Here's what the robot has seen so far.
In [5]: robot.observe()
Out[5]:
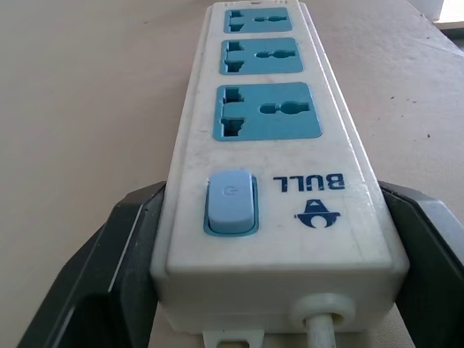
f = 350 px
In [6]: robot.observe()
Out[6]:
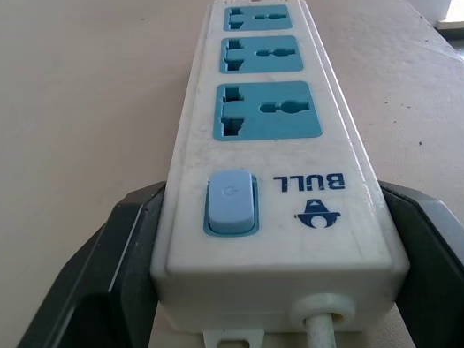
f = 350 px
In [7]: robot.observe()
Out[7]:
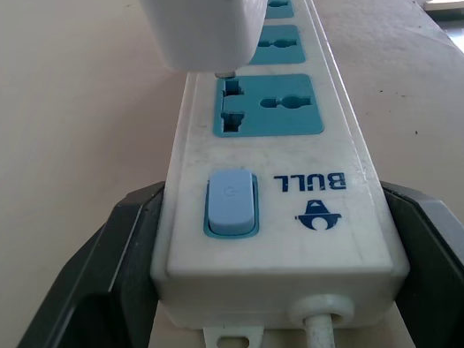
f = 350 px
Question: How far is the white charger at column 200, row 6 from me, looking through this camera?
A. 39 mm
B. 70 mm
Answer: B. 70 mm

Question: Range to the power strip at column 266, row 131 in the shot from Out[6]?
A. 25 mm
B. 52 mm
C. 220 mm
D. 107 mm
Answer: D. 107 mm

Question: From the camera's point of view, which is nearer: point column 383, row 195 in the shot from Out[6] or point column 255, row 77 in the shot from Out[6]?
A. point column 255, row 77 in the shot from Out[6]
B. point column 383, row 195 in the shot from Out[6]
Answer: B. point column 383, row 195 in the shot from Out[6]

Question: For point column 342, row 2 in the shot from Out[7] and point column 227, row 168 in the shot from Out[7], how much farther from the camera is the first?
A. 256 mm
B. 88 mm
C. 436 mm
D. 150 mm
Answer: D. 150 mm

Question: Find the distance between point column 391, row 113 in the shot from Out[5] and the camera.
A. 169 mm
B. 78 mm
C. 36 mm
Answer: A. 169 mm

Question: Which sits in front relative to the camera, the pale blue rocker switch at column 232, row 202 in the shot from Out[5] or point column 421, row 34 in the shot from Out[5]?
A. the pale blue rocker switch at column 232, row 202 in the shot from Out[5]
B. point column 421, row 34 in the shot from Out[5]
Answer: A. the pale blue rocker switch at column 232, row 202 in the shot from Out[5]

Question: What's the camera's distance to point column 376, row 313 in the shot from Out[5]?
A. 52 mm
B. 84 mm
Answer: B. 84 mm

